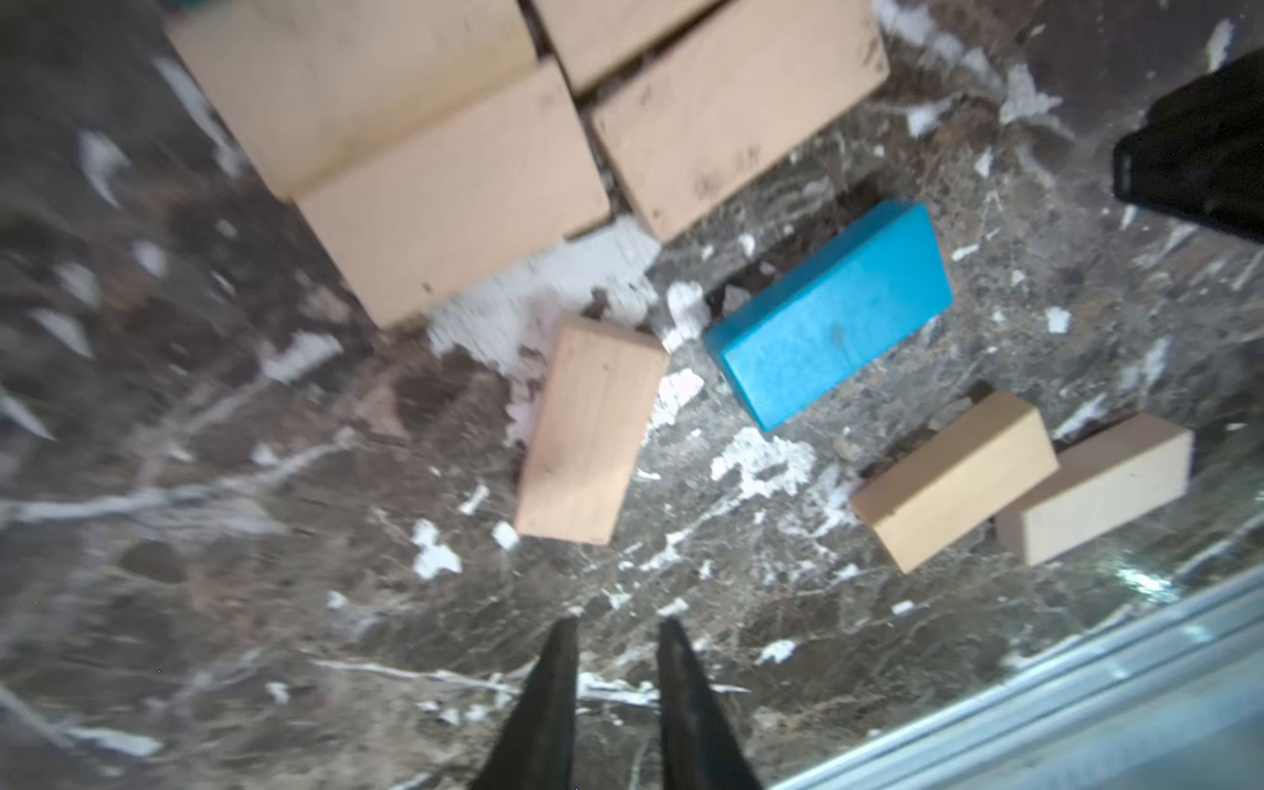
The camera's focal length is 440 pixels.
Measured across, the small tan block at column 985, row 459 comes to 31 mm.
The teal rectangular block at column 871, row 289 lies at roughly 114 mm from the camera.
The span of the teal rectangular block at column 871, row 289 from edge to edge is 31 mm.
The distance from the camera to the small tan block at column 985, row 459 is 141 mm.
